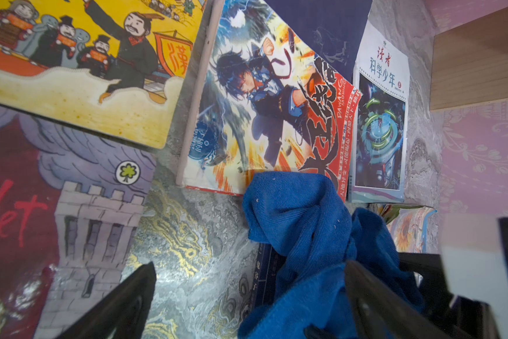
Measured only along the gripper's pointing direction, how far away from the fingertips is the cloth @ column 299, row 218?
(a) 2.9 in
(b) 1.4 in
a
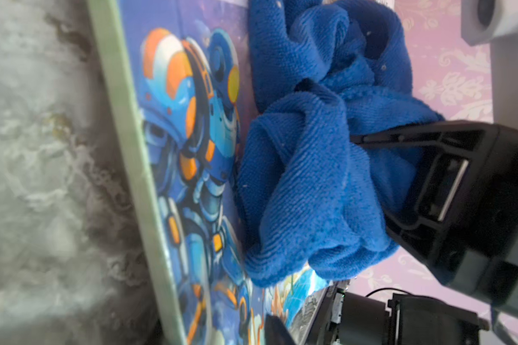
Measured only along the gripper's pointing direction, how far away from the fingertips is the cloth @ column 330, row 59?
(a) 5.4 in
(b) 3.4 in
b
